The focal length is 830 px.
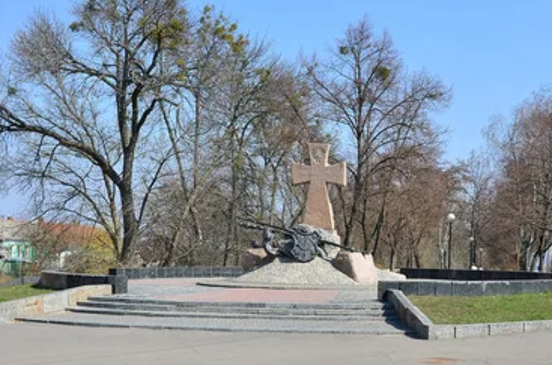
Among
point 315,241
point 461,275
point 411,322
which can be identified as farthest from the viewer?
point 461,275

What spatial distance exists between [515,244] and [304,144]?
23467 mm

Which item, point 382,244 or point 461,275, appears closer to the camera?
point 461,275

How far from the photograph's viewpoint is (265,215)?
4454 centimetres

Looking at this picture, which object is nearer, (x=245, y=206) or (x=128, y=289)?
(x=128, y=289)

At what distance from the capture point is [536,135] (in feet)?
164

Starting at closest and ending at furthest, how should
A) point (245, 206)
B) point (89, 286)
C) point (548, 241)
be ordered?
point (89, 286), point (245, 206), point (548, 241)

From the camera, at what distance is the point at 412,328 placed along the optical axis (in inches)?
612

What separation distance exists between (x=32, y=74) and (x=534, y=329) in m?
24.2

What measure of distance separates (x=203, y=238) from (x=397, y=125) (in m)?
11.7

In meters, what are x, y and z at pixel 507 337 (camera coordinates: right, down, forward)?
(4.15, 2.77, 14.86)

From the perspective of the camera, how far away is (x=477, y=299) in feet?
62.5

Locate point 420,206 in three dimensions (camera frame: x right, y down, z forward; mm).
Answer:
(8532, 1420, 48951)

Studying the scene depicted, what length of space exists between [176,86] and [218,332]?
70.7 ft

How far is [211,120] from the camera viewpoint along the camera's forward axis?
38011 millimetres

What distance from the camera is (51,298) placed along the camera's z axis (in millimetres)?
18486

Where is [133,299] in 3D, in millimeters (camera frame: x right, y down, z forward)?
(-3225, 2647, 18877)

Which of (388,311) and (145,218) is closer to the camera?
(388,311)

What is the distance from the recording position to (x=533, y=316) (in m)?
17.0

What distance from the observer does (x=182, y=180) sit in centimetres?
3747

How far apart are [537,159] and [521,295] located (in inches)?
1199

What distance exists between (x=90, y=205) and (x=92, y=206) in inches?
3.6

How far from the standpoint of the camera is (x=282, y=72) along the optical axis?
144 feet
